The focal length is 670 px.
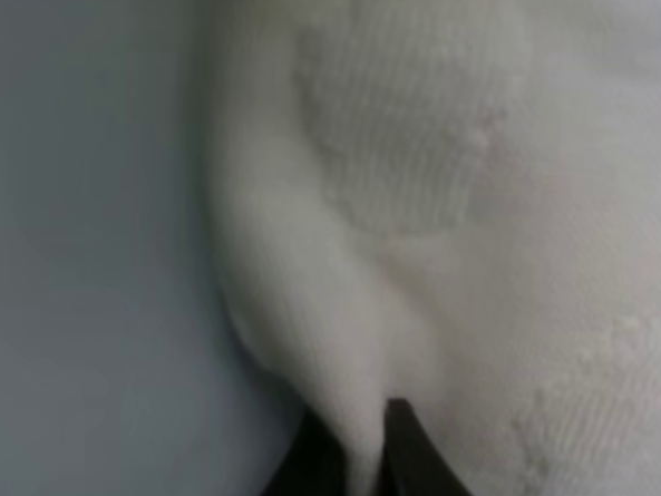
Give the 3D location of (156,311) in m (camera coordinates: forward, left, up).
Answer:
(0.110, 0.028, -0.010)

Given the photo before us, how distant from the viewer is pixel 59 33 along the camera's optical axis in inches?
3.94

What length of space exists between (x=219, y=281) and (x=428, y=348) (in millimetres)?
35

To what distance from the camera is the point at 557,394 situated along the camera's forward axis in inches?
4.11

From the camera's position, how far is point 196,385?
113 millimetres

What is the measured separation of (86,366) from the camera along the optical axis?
0.366 ft

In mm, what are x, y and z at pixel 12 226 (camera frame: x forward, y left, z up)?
(106, 50, 3)

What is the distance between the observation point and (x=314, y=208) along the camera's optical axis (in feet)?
0.328

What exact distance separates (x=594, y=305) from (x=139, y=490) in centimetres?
8.2

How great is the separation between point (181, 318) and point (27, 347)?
0.083ft

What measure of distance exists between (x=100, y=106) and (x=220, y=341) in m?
0.041

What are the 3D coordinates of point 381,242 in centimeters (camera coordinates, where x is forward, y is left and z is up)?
(10.2, -0.8, 0.1)

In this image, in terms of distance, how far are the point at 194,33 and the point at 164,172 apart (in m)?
0.021

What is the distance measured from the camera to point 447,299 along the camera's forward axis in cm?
10.4

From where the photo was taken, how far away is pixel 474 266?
0.103 m

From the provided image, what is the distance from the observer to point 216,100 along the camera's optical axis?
100mm

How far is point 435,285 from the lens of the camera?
4.09 inches
